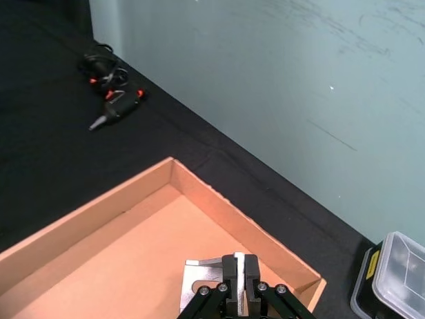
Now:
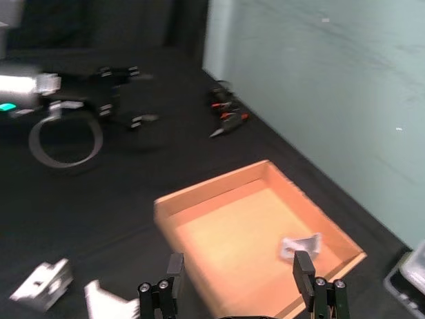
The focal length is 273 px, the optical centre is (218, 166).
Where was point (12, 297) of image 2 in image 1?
out of view
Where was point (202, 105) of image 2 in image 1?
[78, 81]
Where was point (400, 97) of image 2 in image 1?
[330, 49]
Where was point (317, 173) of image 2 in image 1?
[246, 159]
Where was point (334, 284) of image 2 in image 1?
on the gripper
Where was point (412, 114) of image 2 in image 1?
[344, 69]
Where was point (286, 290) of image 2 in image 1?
out of view
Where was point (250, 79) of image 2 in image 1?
[156, 42]
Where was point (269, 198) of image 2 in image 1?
[184, 211]
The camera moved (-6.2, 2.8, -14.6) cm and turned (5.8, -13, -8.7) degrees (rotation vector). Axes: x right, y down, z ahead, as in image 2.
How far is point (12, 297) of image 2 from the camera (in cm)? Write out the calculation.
In image 1: out of view, so can't triangulate
Estimated depth ≈ 27.5 cm
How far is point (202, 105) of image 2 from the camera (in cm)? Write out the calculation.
In image 1: (78, 81)
Lens distortion: small
With the camera's turn undone = (78, 81) rotated by (-5.8, 13, 8.7) degrees = (162, 102)
Disparity in x = 162 - 202 = -40 px
Pixels from centre = 162 - 218 = -56 px
Depth = (focal length * move right - pixels from centre * move ahead) / disparity = (273 * (-6.2) - (-56) * (-14.6)) / (-40) = (-1692.6 - 817.6) / (-40) = -2510.2 / (-40) = 62.8 cm
